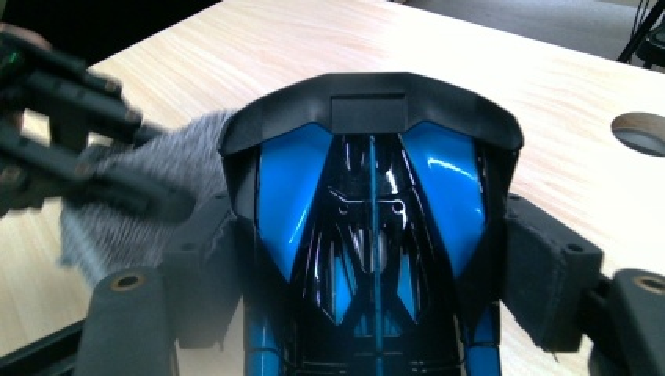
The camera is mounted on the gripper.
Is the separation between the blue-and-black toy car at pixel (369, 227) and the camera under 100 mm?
Yes.
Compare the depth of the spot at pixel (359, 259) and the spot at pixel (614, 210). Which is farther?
The spot at pixel (614, 210).
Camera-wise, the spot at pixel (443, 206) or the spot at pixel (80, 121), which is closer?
The spot at pixel (443, 206).
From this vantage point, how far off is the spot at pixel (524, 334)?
Around 184 mm.
